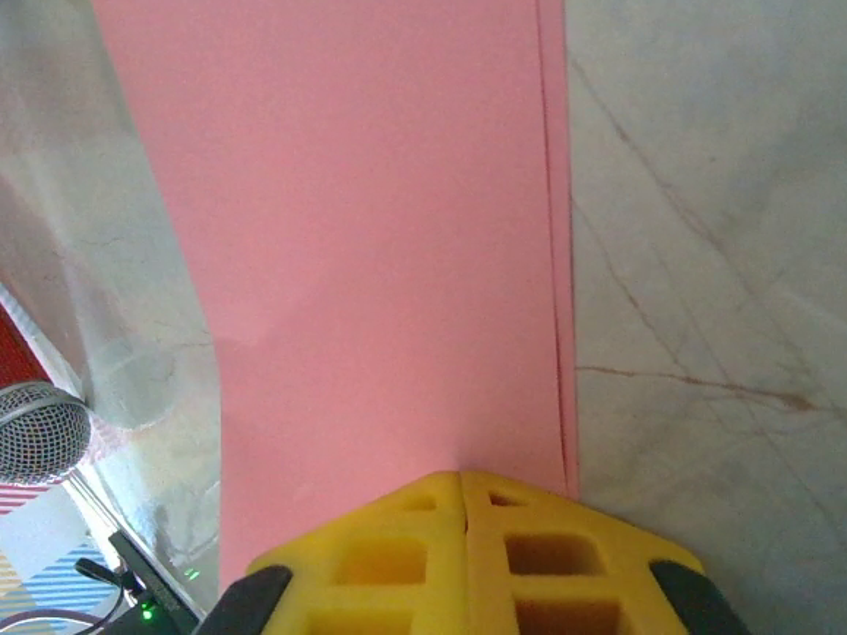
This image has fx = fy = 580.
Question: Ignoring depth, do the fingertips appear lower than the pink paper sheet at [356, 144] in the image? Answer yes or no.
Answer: yes

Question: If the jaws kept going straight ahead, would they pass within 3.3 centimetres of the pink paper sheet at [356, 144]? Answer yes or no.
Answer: no

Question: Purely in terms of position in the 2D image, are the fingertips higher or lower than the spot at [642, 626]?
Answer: higher

